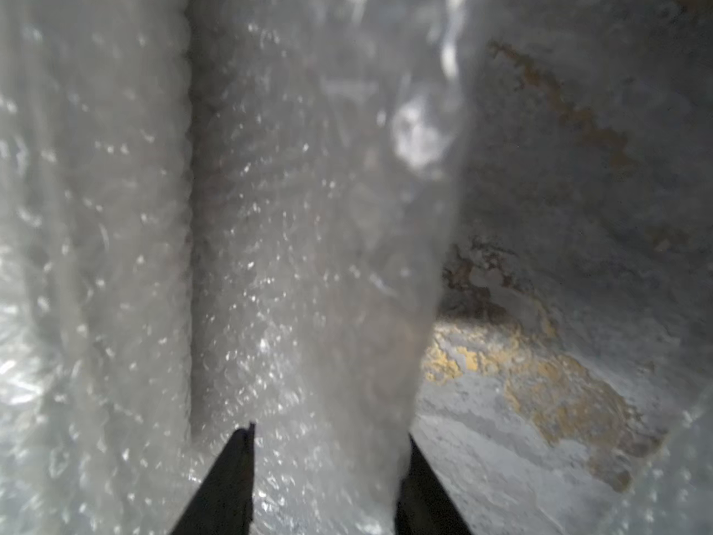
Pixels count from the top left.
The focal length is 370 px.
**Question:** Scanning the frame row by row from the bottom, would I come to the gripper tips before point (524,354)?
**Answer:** Yes.

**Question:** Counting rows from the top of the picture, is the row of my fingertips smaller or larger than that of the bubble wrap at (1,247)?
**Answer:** The row number is larger for the fingertips.

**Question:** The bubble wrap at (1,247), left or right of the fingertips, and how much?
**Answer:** Just about 54 millimetres to the left.

